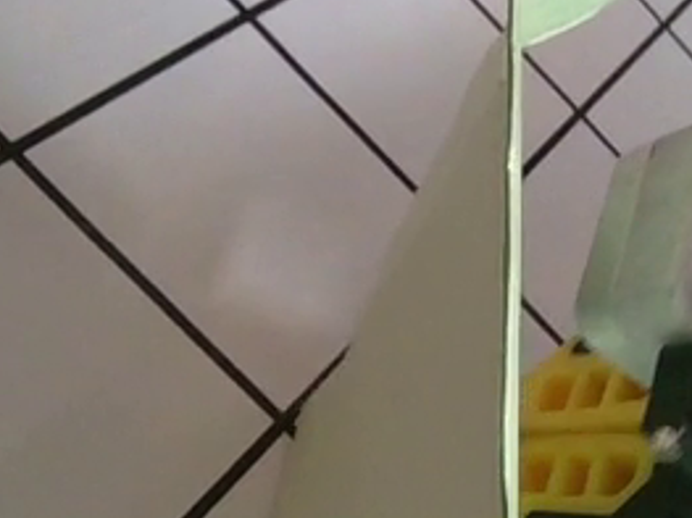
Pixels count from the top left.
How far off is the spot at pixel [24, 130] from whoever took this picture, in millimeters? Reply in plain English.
From the viewpoint of this photo, the spot at pixel [24, 130] is 291 millimeters away.
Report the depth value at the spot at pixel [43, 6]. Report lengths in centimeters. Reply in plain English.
The camera is separated from the spot at pixel [43, 6] by 31.4 centimeters.
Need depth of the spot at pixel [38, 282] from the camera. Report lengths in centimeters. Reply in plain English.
The spot at pixel [38, 282] sits 27.1 centimeters from the camera.
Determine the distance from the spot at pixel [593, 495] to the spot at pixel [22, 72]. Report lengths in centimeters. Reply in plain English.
The actual distance between the spot at pixel [593, 495] and the spot at pixel [22, 72] is close to 19.1 centimeters.
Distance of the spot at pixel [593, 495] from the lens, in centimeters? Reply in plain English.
From the lens, the spot at pixel [593, 495] is about 22.2 centimeters away.
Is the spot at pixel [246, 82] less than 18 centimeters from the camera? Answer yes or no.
No.
